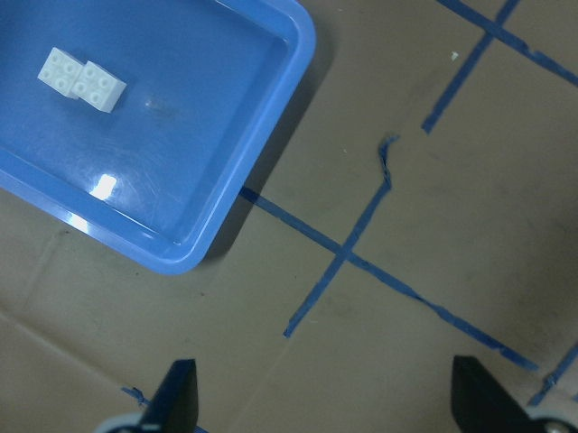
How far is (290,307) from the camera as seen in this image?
40.8 cm

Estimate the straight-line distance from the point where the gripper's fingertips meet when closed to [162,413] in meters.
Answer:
0.067

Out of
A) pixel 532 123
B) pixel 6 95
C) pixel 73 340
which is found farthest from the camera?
pixel 73 340

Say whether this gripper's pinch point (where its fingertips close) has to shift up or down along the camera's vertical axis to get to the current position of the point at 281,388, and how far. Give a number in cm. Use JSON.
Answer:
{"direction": "down", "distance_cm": 11.6}

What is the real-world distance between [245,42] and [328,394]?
1.141ft

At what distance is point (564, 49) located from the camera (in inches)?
14.30

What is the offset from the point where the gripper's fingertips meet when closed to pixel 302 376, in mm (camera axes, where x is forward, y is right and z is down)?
(257, -2, 103)

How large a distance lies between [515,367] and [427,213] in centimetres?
17.4

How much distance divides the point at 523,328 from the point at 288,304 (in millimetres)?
225

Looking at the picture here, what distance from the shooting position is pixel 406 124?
1.245ft

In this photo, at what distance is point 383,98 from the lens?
378 mm

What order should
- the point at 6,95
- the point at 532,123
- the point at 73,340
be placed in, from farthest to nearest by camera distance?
the point at 73,340 > the point at 6,95 > the point at 532,123

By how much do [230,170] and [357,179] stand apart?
0.382 feet

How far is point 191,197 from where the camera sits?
40.1 centimetres

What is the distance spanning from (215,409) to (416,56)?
1.292ft

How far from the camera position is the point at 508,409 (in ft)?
0.364

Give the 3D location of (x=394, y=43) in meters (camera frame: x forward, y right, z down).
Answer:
(0.372, 0.089, -0.152)

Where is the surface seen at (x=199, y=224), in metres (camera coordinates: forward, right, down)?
(0.396, -0.090, 0.010)

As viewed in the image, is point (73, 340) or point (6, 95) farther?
point (73, 340)

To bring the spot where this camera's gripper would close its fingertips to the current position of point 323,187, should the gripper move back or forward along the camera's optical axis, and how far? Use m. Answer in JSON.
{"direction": "forward", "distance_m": 0.232}

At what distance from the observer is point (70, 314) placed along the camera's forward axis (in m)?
0.424

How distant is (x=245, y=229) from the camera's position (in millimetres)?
401

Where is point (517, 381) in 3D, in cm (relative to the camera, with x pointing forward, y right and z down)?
(40.3, 21.7, 16.3)

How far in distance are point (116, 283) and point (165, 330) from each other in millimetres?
68

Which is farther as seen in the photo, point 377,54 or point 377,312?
point 377,312

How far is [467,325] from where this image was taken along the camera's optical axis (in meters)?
0.399

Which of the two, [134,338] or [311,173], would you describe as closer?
[311,173]
